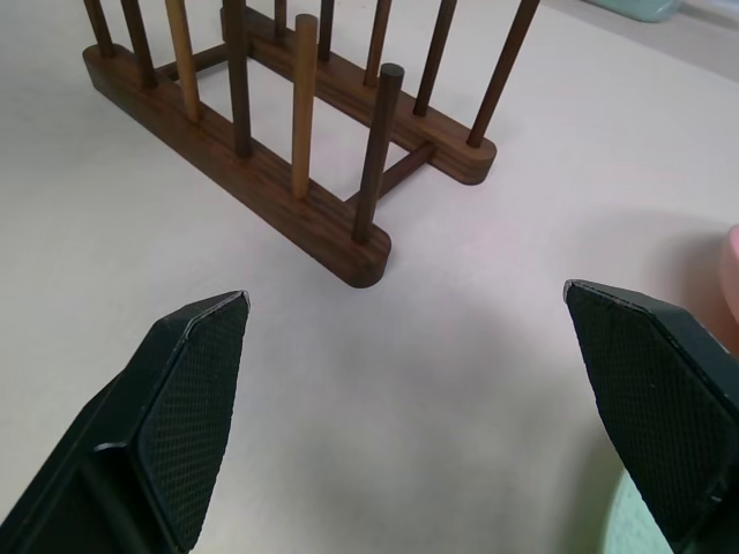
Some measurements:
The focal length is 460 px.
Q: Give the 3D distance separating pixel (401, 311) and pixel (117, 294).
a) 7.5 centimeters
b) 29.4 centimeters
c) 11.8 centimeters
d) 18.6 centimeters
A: c
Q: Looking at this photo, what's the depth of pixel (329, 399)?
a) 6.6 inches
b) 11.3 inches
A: a
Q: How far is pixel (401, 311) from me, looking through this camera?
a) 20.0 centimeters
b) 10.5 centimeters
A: a
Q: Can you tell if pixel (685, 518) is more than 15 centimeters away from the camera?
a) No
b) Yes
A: a
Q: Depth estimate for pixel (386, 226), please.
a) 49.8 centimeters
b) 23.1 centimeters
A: b
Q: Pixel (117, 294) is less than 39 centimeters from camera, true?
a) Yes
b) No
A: a
